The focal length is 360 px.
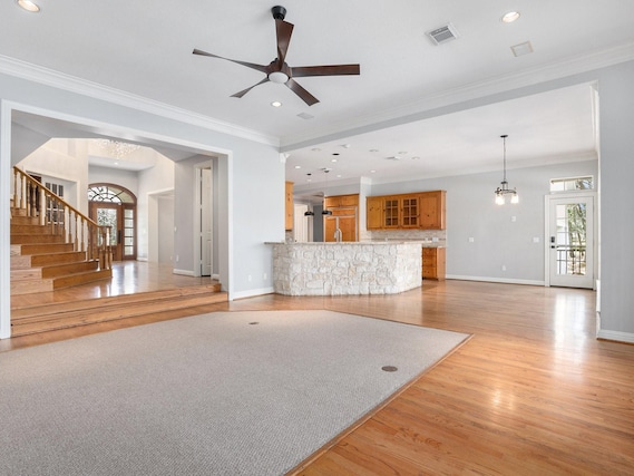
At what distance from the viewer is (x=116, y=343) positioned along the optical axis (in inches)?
145

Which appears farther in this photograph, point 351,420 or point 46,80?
point 46,80

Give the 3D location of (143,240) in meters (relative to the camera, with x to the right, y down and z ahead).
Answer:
(-6.38, 0.09, 13.20)

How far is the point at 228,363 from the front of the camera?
311 cm

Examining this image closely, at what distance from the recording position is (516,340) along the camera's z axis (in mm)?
3710

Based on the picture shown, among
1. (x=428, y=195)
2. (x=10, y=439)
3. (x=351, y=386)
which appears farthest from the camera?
(x=428, y=195)

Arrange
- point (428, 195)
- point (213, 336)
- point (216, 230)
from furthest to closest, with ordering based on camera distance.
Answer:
1. point (428, 195)
2. point (216, 230)
3. point (213, 336)

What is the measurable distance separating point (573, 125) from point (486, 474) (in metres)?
5.65

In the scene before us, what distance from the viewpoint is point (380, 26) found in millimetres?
3233

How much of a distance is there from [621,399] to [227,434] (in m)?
2.58

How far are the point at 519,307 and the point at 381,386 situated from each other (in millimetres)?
3876

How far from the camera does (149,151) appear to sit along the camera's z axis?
1214 cm

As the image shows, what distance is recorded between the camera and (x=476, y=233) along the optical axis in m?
8.90

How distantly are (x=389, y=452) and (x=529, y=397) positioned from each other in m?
1.23

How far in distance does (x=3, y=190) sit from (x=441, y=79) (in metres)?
5.10

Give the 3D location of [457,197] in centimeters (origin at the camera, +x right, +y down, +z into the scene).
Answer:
(364, -104, 919)

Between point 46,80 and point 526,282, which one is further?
point 526,282

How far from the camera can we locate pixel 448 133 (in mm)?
5771

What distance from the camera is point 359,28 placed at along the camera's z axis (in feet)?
10.7

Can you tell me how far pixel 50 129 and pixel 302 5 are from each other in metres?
5.13

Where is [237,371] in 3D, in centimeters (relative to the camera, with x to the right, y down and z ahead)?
(-65, 109, 293)

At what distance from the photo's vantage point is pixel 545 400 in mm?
2372

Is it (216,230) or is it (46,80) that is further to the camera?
(216,230)
